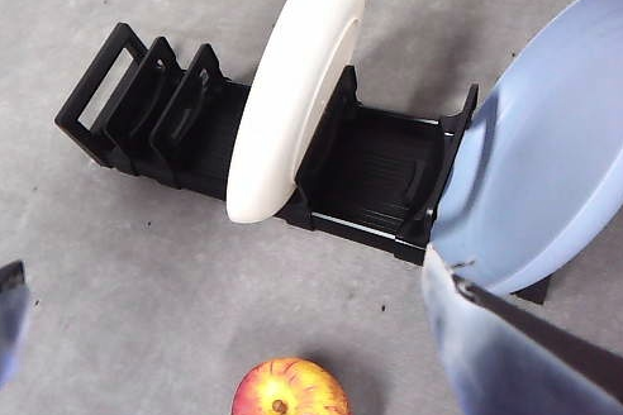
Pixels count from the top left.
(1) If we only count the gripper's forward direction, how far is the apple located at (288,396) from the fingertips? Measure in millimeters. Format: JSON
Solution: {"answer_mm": 155}
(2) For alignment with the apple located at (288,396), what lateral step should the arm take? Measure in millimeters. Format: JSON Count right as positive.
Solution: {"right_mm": 34}
